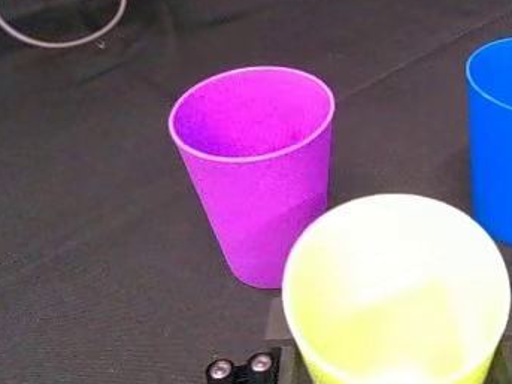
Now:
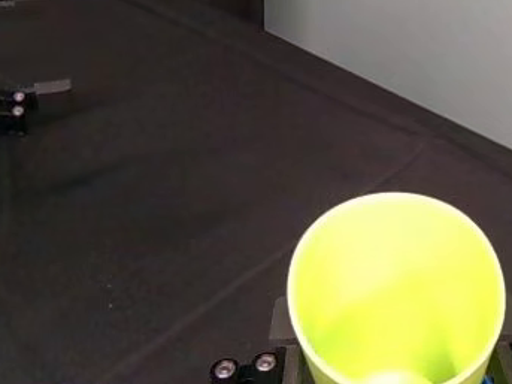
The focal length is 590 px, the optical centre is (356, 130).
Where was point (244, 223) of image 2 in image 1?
[372, 44]
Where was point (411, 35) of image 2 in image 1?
out of view
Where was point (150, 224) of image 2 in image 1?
[291, 45]
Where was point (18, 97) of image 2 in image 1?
out of view
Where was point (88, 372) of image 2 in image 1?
hidden
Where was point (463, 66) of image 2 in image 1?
out of view
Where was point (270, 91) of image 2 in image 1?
out of view
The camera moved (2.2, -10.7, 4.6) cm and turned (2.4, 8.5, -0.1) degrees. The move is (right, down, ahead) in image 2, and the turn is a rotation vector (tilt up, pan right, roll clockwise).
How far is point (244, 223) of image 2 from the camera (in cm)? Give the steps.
Same point in image 1: (372, 44)
Lens distortion: small
With the camera's turn undone = (372, 44) rotated by (-2.4, -8.5, 0.1) degrees = (284, 69)
Disparity in y = 69 - 223 = -154 px
Pixels from centre = 69 - 130 = -61 px
Depth = (focal length × move down - pixels from centre × move ahead) / disparity = (590 × (-10.7) - (-61) × 4.6) / (-154) = (-6313 - (-280.6)) / (-154) = -6032.4 / (-154) = 39.2 cm
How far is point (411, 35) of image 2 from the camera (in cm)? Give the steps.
Same point in image 1: out of view, so can't triangulate
Depth ≈ 84.8 cm
